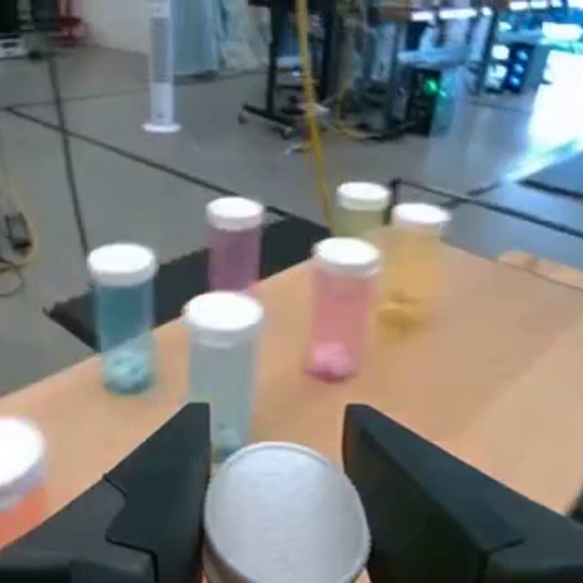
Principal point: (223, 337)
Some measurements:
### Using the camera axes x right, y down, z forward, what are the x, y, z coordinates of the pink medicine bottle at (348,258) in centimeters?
(5.1, -3.2, 24.5)

